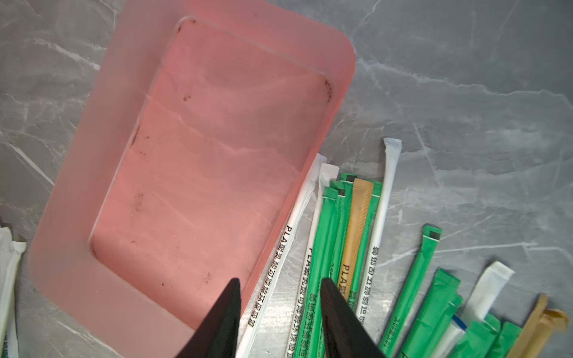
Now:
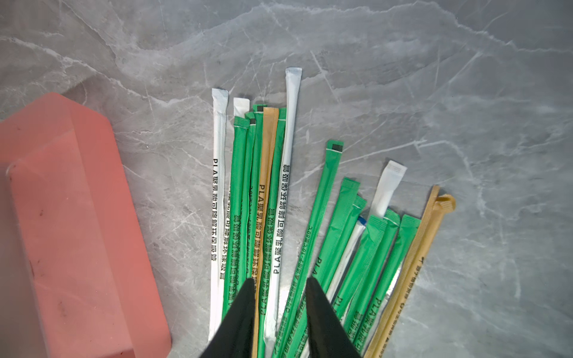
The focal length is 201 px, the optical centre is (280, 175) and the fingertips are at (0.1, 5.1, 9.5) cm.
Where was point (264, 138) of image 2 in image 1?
[353, 213]
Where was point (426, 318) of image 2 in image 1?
out of view
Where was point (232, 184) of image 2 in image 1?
[313, 260]
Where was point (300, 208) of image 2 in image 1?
[384, 293]
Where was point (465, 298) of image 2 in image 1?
out of view
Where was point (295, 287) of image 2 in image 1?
out of view
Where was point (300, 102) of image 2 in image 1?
[396, 177]
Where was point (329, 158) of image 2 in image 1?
[425, 246]
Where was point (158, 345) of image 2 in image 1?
out of view
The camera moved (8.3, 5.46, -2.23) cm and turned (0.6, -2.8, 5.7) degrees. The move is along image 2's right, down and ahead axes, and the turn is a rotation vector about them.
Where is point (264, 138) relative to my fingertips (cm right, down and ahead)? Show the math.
Match in image 1: (353, 213)
Lens distortion: small
Without the rotation = (353, 213) rotated by (-0.6, 2.8, -5.7) degrees = (368, 208)
Shift in x = 368 - 264 = 104 px
Pixels from centre = 368 - 280 = 88 px
Depth = (focal length * move right - pixels from centre * move ahead) / shift = (201 * 8.3 - 88 * (-2.23)) / 104 = (1668.3 - (-196.24)) / 104 = 1864.54 / 104 = 17.9 cm
Right of the camera ≈ -1.4 cm
Down from the camera ≈ -3.1 cm
From the fingertips = (right, down, depth) - fingertips = (-1.4, -3.1, 17.9) - (0.1, 5.1, 9.5) = (-1.5, -8.2, 8.4) cm
Between the fingers? no
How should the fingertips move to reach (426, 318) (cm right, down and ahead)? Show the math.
Match in image 1: out of view, so can't triangulate
Depth by eye ≈ 15.8 cm
Right of the camera ≈ 11.5 cm
Down from the camera ≈ 10.5 cm
From the fingertips = (right, down, depth) - fingertips = (11.5, 10.5, 15.8) - (0.1, 5.1, 9.5) = (11.4, 5.4, 6.3) cm
Between the fingers? no
